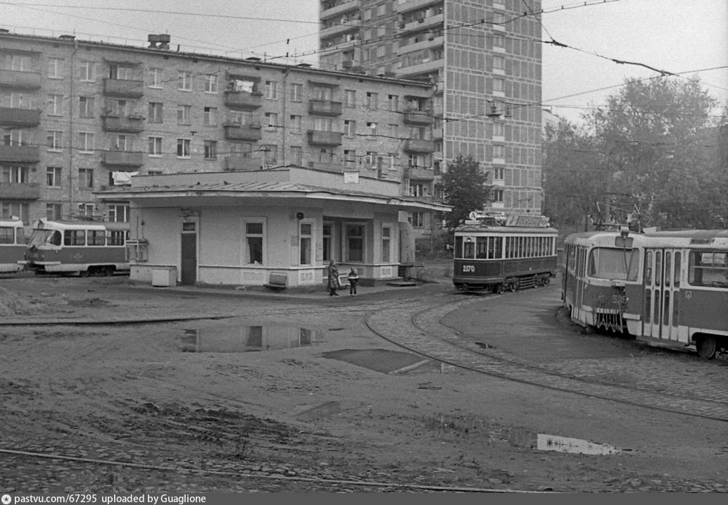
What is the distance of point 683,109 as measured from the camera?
7169cm

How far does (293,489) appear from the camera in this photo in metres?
7.11

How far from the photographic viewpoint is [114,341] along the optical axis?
17906mm

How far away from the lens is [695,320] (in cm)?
1697

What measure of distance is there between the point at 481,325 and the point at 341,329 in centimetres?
428

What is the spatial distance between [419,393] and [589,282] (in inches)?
371

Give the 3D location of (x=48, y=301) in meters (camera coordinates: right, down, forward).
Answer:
(-10.32, 1.61, 27.62)

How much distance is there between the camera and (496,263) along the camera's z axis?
36.6 m

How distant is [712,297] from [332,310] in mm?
12980

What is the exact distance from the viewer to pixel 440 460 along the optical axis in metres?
8.38

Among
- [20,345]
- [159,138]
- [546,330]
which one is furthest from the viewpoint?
[159,138]

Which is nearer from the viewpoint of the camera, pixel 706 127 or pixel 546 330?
pixel 546 330

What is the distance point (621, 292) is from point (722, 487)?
1211cm

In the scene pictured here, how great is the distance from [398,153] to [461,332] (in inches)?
2043

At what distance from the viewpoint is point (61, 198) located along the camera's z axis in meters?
57.1

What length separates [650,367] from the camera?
15.8 metres

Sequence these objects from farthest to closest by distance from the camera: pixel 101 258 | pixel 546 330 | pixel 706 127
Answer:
pixel 706 127 > pixel 101 258 > pixel 546 330

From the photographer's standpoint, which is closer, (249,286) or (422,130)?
(249,286)

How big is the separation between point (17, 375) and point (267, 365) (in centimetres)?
420

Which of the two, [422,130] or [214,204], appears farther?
[422,130]

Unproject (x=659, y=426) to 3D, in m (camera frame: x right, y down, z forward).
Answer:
(3.68, 2.17, 10.52)

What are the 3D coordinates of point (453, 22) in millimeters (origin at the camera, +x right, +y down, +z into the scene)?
(8310, -21415, 78688)

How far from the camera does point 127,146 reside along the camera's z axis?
58.8 metres
